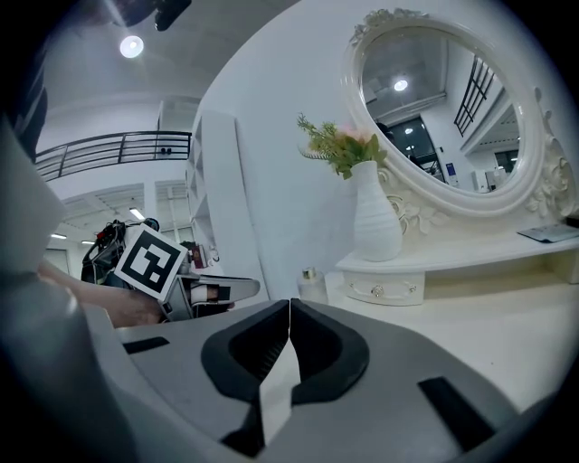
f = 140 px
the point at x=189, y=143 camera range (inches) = 99.4
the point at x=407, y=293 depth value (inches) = 7.6
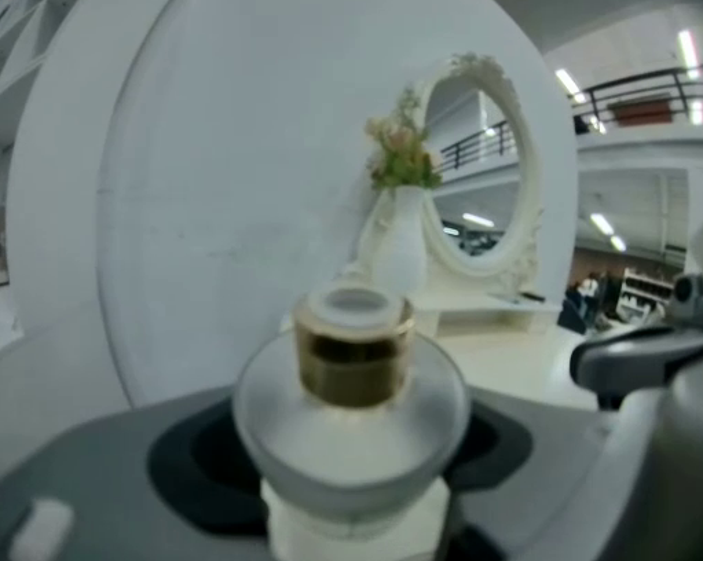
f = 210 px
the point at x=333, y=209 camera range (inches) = 17.7
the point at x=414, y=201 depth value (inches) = 13.5
